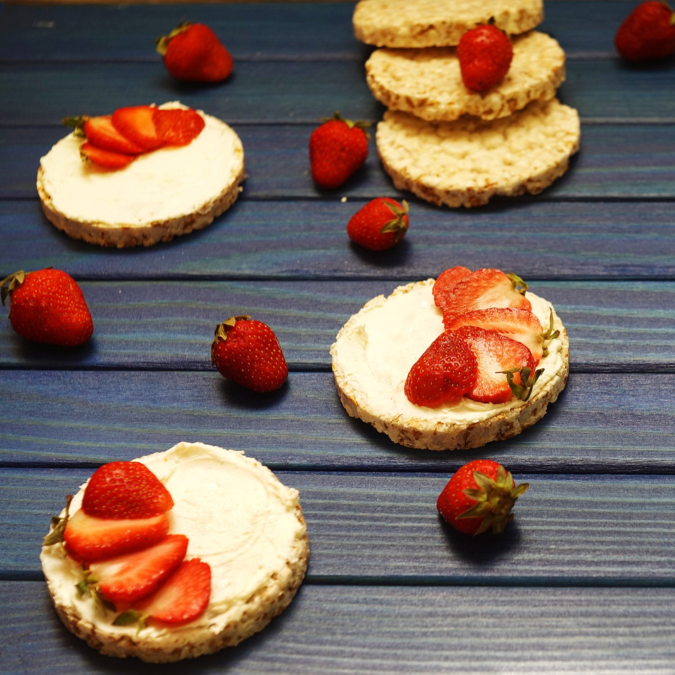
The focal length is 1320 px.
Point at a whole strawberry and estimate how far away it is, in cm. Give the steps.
Position in the image: (479, 497)
Edge pixels: (442, 515), (526, 483)
Apparent size = √((526 - 442)² + (515 - 483)²) = 90 px
Actual size ≈ 3.1 cm
Distance = focal length × actual size / apparent size = 1320 × 3.1 / 90 = 45.5 cm
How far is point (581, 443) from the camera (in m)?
0.497
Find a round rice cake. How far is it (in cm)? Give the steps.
Position in the image: (216, 536)
Edge pixels: (84, 639), (297, 491)
Apparent size = √((297 - 84)² + (639 - 491)²) = 259 px
Actual size ≈ 8.8 cm
Distance = focal length × actual size / apparent size = 1320 × 8.8 / 259 = 44.8 cm
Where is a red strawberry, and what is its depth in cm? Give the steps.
Position in the image: (110, 536)
Edge pixels: (63, 540), (167, 529)
Apparent size = √((167 - 63)² + (540 - 529)²) = 105 px
Actual size ≈ 3.5 cm
Distance = focal length × actual size / apparent size = 1320 × 3.5 / 105 = 44.0 cm
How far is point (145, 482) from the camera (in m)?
0.451
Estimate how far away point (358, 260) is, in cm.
58.7
